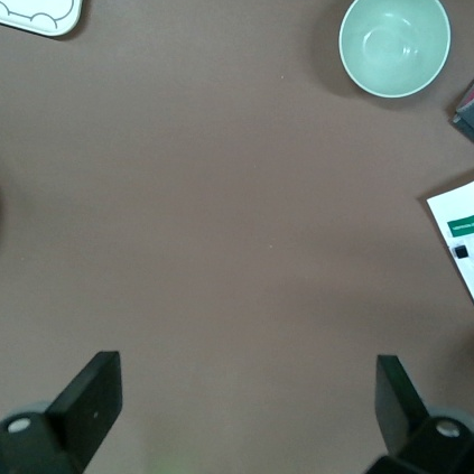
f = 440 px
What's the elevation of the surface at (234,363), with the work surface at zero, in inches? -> Around 0.0 inches.
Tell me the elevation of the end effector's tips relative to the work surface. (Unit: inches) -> Around 15.7 inches.
